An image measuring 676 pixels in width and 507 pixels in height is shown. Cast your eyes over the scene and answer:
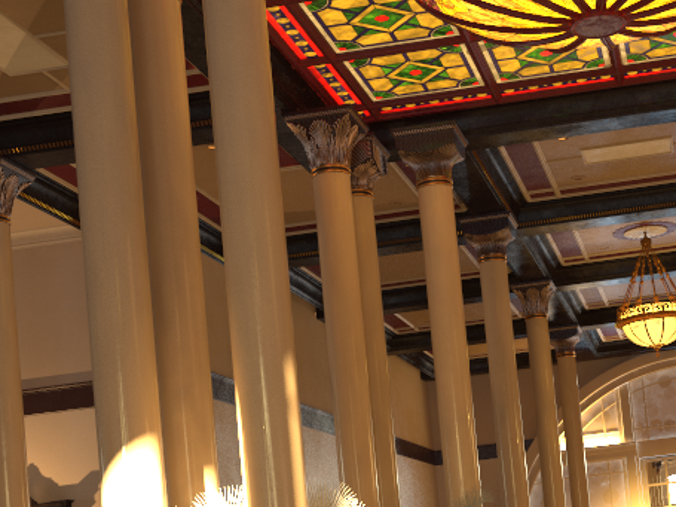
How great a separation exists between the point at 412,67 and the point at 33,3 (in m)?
3.35

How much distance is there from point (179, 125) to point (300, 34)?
3.26 meters

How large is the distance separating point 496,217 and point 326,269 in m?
4.46

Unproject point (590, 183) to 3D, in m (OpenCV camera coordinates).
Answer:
(3.17, -0.93, 16.61)

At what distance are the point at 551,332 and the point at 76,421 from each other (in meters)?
10.2

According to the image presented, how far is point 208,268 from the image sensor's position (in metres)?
17.7

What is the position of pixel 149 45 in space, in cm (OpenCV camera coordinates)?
(-117, -128, 901)

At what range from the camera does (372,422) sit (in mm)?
12356

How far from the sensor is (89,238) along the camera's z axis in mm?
7912

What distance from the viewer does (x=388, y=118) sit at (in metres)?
13.9

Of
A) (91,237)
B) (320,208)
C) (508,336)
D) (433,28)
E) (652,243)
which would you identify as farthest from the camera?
(652,243)

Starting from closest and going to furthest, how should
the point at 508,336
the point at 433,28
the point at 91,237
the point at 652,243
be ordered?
the point at 91,237
the point at 433,28
the point at 508,336
the point at 652,243

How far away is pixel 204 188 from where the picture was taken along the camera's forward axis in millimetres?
15960

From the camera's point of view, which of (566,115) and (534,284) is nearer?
(566,115)

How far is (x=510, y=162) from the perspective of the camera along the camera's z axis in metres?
15.6

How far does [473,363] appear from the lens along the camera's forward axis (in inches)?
1131

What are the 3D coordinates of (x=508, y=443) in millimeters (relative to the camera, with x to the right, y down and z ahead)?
(2098, 2323, 15962)

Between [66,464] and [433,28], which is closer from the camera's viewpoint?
[433,28]

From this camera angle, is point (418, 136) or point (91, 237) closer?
point (91, 237)

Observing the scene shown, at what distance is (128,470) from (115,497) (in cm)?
17

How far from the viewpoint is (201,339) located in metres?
8.61

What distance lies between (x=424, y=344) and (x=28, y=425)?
9.79 metres

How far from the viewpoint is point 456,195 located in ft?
55.1
